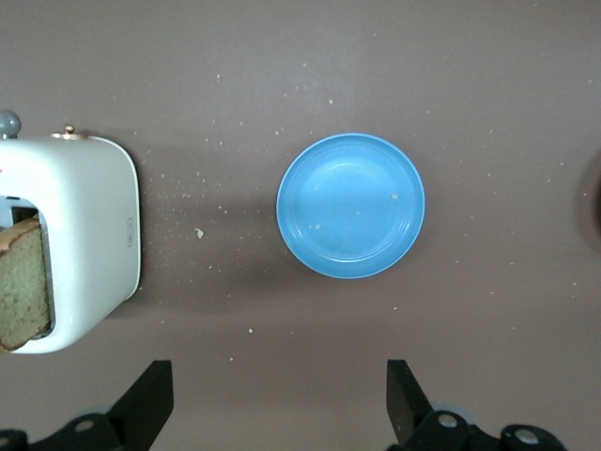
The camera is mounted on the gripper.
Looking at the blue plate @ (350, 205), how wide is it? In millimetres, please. 199 mm, roughly.
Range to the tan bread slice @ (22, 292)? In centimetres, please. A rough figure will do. Close to 33 cm.
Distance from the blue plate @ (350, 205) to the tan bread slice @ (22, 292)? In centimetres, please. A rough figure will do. I'd say 38 cm.
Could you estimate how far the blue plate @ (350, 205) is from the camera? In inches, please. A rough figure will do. I'd say 20 in.
